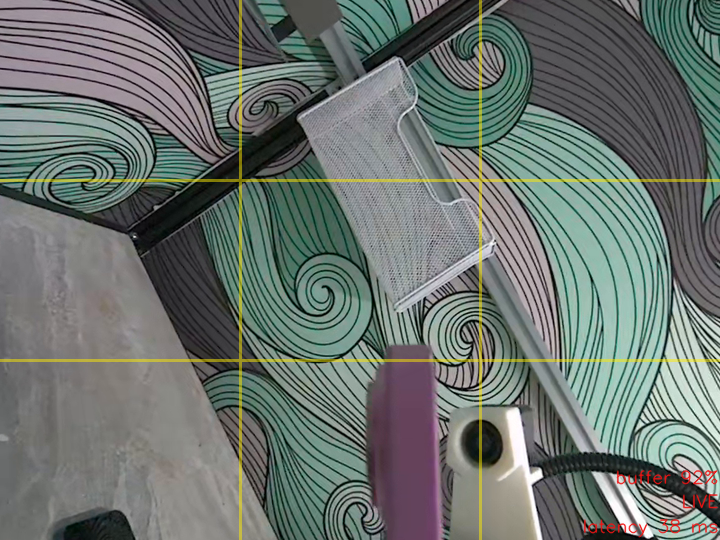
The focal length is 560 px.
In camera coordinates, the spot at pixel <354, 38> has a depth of 77 centimeters.
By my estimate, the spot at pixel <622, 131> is 74 centimeters from the camera.
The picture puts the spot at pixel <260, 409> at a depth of 83 centimeters.
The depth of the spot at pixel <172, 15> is 61 centimeters.
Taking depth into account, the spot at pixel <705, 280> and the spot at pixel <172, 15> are 68 centimeters apart.
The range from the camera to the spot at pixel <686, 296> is 69 centimeters.
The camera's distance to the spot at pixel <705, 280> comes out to 69 centimeters.
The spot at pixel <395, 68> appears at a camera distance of 75 centimeters.
